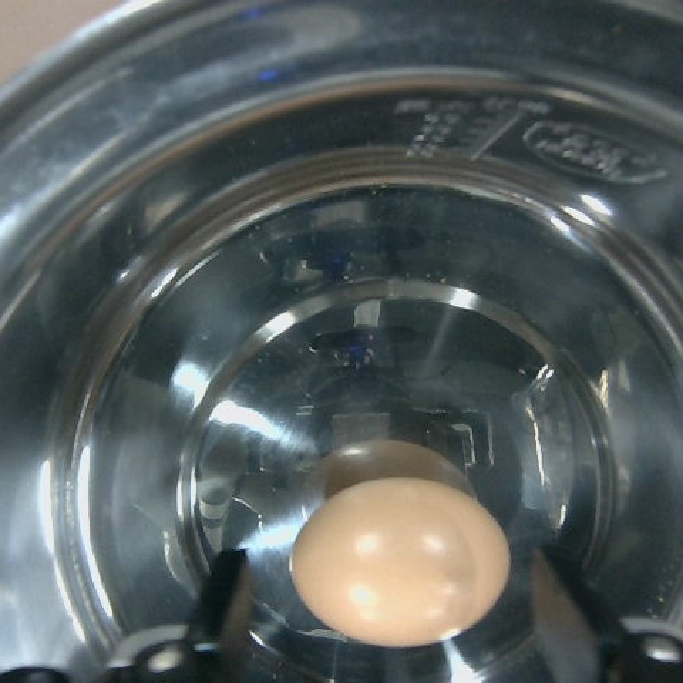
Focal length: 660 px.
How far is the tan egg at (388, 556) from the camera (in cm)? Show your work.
True span ~ 4.8 cm
Opposite edges: (312, 518), (490, 607)
Apparent span = sqrt((490 - 312)**2 + (607 - 518)**2) = 199 px
Distance = focal length * true span / apparent span = 660 * 4.8 / 199 = 15.9 cm
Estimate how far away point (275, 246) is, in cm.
18.3
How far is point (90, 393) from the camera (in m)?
0.174
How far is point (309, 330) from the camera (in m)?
0.198
